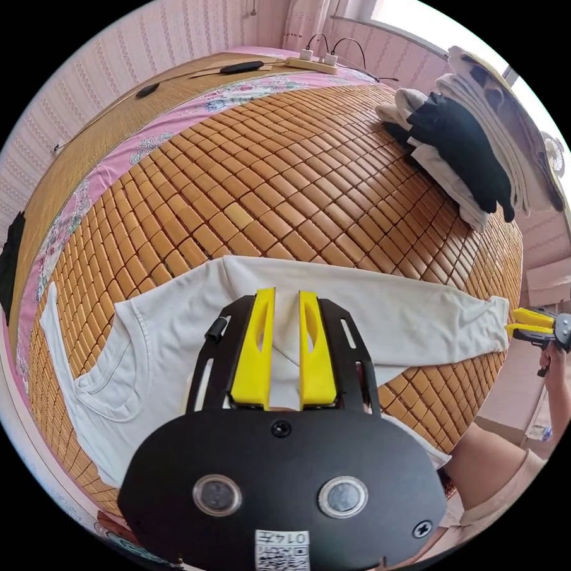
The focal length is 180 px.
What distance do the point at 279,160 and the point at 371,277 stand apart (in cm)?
22.6

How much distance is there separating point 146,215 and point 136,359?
20.9cm

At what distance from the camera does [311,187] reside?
23.5 centimetres

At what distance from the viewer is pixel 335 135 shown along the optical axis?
0.876ft

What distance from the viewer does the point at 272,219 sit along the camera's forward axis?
0.22 meters

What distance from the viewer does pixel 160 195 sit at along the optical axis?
0.719 feet

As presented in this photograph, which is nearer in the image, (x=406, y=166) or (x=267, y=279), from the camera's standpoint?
(x=267, y=279)

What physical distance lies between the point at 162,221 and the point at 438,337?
1.459 feet

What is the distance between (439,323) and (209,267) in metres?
0.34

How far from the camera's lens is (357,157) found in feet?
0.85

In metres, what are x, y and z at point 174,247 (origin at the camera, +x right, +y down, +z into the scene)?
(-0.145, -0.050, 0.203)

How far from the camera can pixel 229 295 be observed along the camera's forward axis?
0.19 m

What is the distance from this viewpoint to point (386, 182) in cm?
25.2

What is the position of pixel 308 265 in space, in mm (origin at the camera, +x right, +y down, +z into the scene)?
(27, -23, 206)

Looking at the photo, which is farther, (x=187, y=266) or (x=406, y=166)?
(x=406, y=166)

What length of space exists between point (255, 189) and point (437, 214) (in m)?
0.34

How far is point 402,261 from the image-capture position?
22.3cm

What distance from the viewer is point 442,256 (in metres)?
0.23

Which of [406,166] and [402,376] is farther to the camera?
[406,166]

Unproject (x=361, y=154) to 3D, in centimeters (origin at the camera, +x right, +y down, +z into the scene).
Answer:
(14.1, -24.5, 26.0)

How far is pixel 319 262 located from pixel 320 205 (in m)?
0.08
